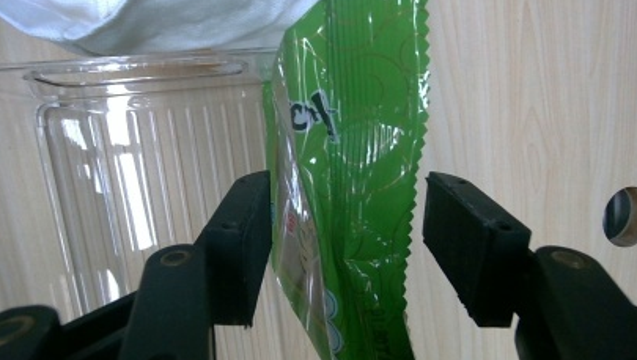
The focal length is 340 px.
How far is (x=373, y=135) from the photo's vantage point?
6.3 centimetres

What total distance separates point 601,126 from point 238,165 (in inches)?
10.66

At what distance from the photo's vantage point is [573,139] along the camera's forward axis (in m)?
0.254

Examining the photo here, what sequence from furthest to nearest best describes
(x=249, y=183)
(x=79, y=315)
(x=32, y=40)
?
(x=79, y=315), (x=32, y=40), (x=249, y=183)

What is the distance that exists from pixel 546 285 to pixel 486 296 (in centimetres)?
1.7

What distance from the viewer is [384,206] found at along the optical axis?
0.211ft

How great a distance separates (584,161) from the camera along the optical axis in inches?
10.16

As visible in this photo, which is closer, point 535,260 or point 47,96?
point 535,260

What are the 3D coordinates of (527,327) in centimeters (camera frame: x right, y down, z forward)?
(4.1, 2.9, 6.7)

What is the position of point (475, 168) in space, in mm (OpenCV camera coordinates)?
(112, -8, 242)

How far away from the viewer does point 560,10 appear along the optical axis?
23.9cm

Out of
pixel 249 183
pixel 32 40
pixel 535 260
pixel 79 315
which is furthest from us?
pixel 79 315

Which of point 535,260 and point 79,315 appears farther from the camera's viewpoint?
point 79,315

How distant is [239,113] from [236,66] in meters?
0.028

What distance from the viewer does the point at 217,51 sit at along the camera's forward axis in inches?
5.37

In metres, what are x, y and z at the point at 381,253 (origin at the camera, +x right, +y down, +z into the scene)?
(0.012, 0.014, 0.065)

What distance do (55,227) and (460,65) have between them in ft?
0.897

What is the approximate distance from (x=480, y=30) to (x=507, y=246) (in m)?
0.209

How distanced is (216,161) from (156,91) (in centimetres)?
5.3

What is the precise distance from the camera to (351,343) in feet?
0.226

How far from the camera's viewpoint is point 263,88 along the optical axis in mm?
207

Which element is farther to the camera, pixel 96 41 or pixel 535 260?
pixel 96 41

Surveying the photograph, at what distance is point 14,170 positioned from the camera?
19.2 cm
